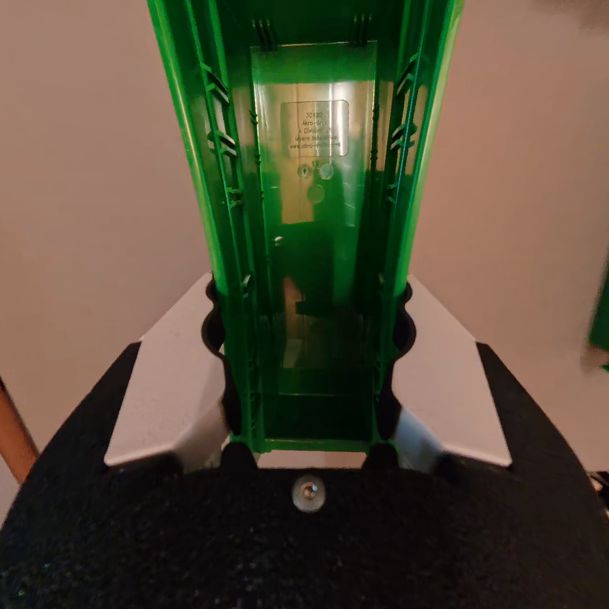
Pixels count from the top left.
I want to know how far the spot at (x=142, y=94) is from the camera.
225 millimetres.
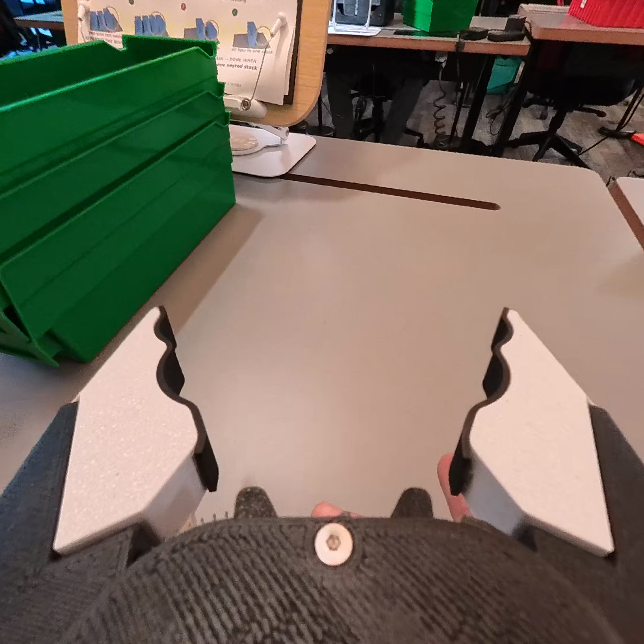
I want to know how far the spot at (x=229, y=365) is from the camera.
258 millimetres.
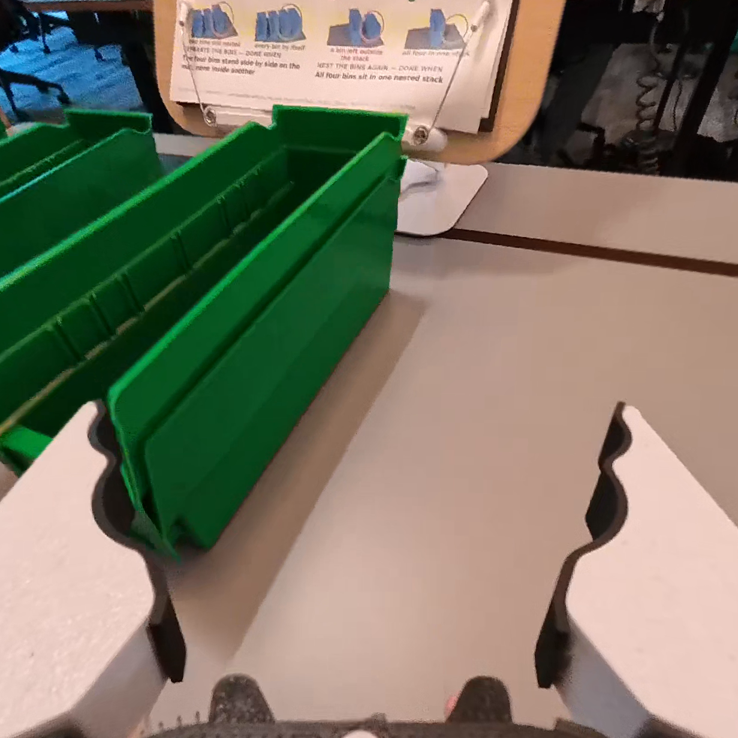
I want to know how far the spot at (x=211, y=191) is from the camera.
325 millimetres.
